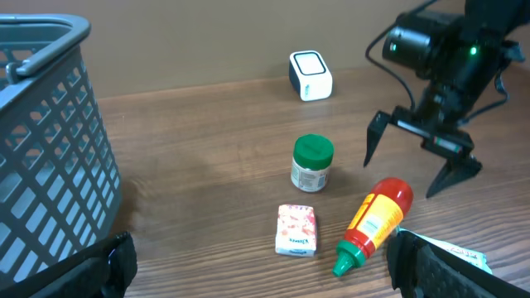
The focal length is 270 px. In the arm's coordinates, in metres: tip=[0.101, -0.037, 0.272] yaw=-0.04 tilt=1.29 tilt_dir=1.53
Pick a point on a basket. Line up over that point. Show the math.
Basket: pixel (60, 174)
Going straight down, the gripper lands: below the image
Offset right in the image ≈ -0.215 m
Offset up in the image ≈ 0.139 m
Image right, in the arm's axes = (cos(yaw), sin(yaw)) = (cos(-0.04), sin(-0.04)) = (0.999, -0.040)
Image up, in the arm's axes = (-sin(yaw), cos(yaw)) = (0.040, 0.999)
Move = offset right × image right + offset up × image up = -0.215 × (0.999, -0.040) + 0.139 × (0.040, 0.999) = (-0.209, 0.147) m
New position = tip + move = (0.101, -0.037) + (-0.209, 0.147) = (-0.108, 0.110) m
Length of the move = √((-0.209)² + 0.147²) = 0.256 m
Already lined up (within 0.02 m)? 0.256 ≥ 0.02, so no
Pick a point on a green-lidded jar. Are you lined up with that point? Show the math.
Green-lidded jar: pixel (313, 151)
Going straight down, the gripper lands: below the image
Offset right in the image ≈ 0.077 m
Offset up in the image ≈ 0.276 m
Image right, in the arm's axes = (cos(yaw), sin(yaw)) = (cos(-0.04), sin(-0.04)) = (0.999, -0.040)
Image up, in the arm's axes = (-sin(yaw), cos(yaw)) = (0.040, 0.999)
Move = offset right × image right + offset up × image up = 0.077 × (0.999, -0.040) + 0.276 × (0.040, 0.999) = (0.088, 0.273) m
New position = tip + move = (0.101, -0.037) + (0.088, 0.273) = (0.189, 0.236) m
Length of the move = √(0.088² + 0.273²) = 0.287 m
Lined up (within 0.02 m)? 0.287 ≥ 0.02, so no
